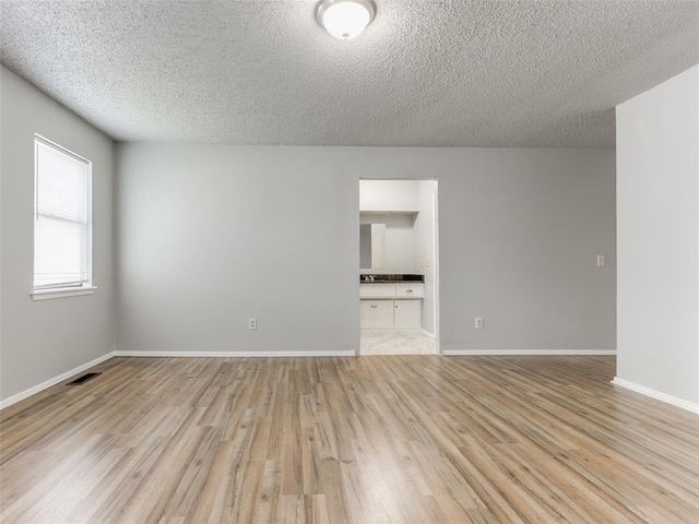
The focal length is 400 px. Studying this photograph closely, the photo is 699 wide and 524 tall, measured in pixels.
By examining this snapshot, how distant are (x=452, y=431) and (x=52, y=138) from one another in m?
3.98

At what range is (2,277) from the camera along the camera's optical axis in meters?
2.89

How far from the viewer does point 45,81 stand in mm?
3127

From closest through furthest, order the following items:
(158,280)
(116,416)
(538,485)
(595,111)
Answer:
(538,485), (116,416), (595,111), (158,280)

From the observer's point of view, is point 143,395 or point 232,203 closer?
point 143,395

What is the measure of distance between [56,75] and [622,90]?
14.5 feet

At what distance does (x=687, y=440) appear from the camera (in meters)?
2.34

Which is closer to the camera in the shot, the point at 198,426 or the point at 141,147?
the point at 198,426

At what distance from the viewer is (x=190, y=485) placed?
6.01 feet

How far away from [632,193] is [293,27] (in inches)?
119

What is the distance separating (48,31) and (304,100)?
1.76m

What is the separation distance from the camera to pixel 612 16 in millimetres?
2295

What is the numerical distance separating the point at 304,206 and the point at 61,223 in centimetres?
239

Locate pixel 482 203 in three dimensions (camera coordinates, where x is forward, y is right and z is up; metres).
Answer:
(4.91, 1.62, 0.71)

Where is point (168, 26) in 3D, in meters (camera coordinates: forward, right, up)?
(2.37, -1.06, 1.38)

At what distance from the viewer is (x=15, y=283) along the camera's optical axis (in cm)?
304

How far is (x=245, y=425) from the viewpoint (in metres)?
2.56

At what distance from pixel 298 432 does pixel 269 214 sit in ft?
9.54

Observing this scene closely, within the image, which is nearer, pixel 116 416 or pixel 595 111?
pixel 116 416

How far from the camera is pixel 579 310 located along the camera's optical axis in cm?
489

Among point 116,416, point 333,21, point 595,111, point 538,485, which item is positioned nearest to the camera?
point 538,485

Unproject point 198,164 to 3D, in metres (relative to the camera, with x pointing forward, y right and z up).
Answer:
(4.76, -1.78, 1.15)

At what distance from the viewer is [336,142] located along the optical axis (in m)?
4.68
